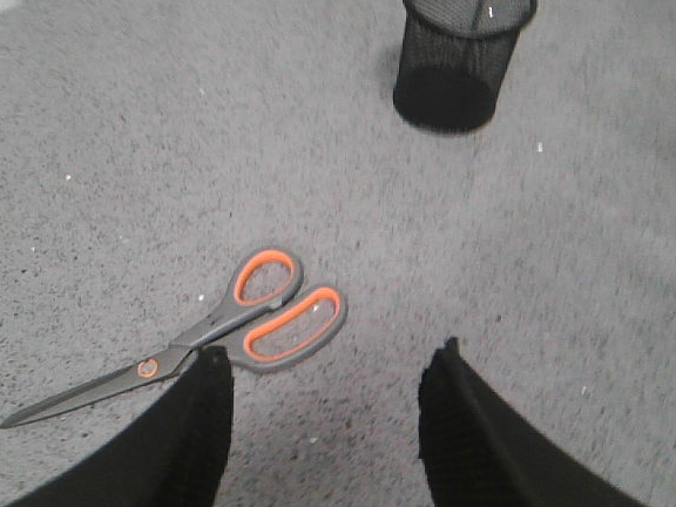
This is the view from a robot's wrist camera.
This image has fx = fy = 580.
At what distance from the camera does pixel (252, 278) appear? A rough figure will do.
37 cm
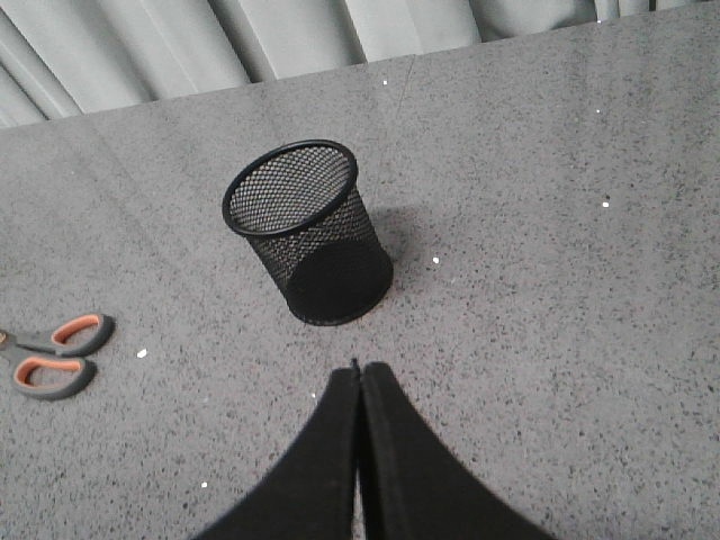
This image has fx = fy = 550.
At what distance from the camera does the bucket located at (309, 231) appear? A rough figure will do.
32 cm
